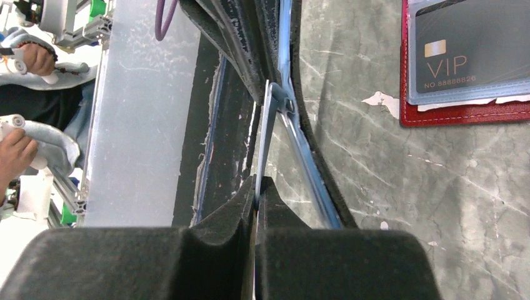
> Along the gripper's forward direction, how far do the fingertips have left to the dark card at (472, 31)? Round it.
6 cm
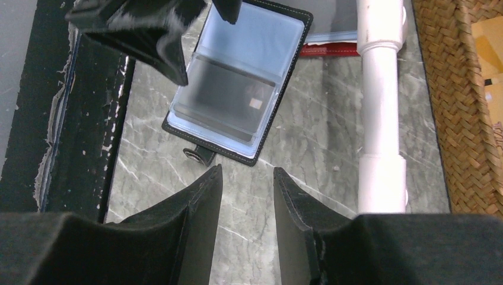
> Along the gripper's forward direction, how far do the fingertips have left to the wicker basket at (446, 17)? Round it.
13 cm
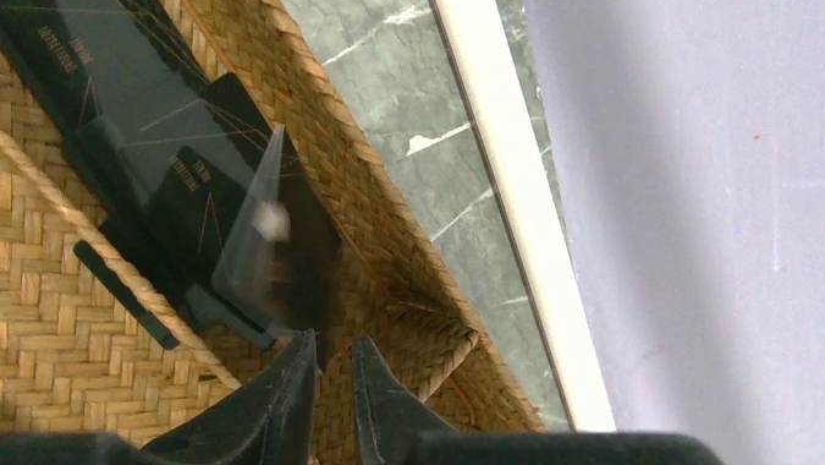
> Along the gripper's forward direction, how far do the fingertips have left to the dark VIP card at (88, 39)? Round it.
9 cm
